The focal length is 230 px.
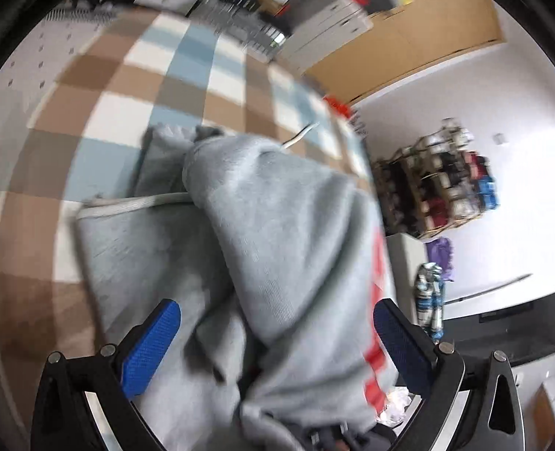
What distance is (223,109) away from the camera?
25.9 cm

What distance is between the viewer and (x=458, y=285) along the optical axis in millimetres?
1175

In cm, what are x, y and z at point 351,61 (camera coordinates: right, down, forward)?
(64.1, -145.0, 156.0)

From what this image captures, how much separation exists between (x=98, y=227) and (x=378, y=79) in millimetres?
2395

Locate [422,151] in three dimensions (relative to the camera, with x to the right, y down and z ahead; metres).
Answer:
(0.979, -0.512, 1.275)

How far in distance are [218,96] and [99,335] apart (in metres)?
0.288

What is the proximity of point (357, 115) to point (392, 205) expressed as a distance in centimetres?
118.5

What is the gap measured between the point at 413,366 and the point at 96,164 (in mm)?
238

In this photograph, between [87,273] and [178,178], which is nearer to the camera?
[87,273]

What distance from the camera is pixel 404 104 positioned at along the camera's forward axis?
1.672 m

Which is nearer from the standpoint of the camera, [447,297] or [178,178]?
[178,178]

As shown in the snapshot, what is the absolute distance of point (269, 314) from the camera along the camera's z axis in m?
0.127

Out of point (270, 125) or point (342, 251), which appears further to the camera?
point (270, 125)

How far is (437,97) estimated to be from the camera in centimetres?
142.9

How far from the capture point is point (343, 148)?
48.0 cm

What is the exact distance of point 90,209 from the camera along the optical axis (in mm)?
123

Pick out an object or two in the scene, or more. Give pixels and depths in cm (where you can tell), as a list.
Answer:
- checked bed cover (103,106): 15.0 cm
- grey sweatshirt (277,236)

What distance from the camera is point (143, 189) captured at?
0.162m
